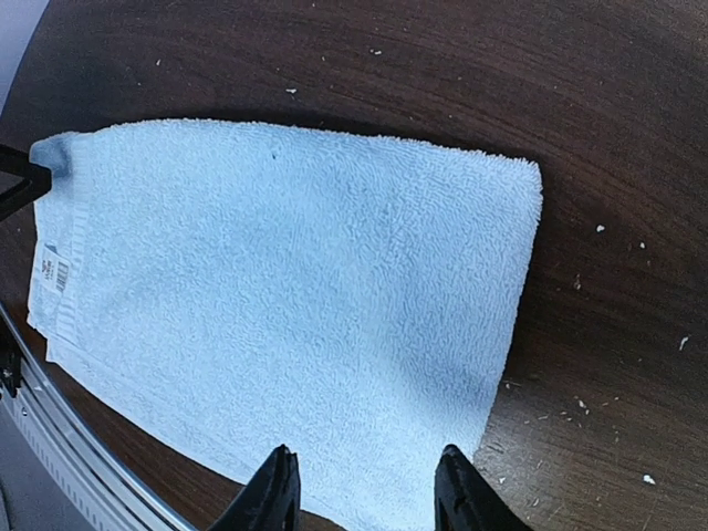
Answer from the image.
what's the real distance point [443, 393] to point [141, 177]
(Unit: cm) 19.1 cm
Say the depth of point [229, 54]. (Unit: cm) 19.1 cm
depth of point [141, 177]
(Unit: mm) 184 mm
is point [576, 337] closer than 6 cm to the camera no
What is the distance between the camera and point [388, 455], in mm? 146 mm
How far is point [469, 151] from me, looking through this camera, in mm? 151 mm
